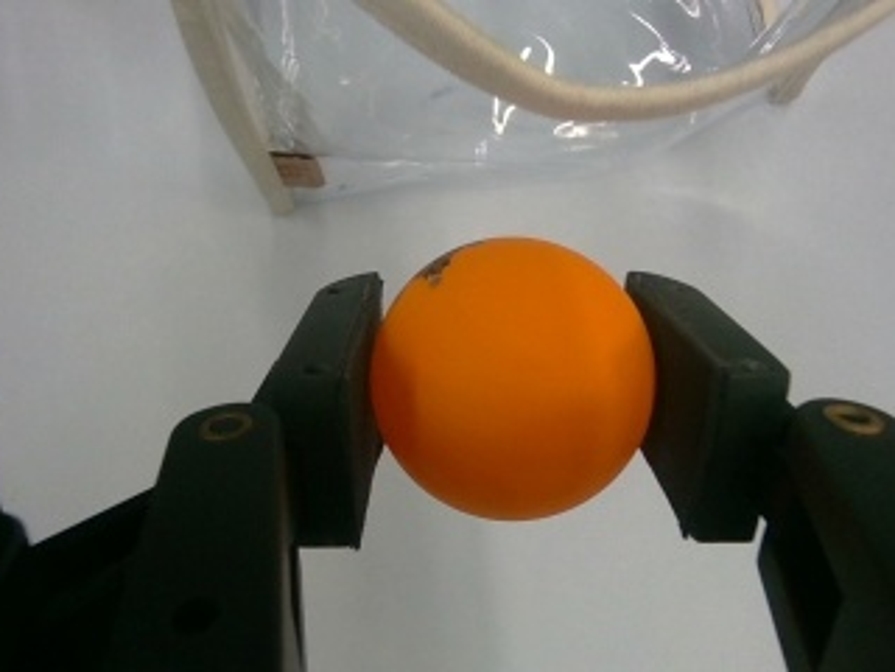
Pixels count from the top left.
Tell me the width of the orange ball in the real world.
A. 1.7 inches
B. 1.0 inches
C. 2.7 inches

A

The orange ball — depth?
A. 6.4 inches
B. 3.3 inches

B

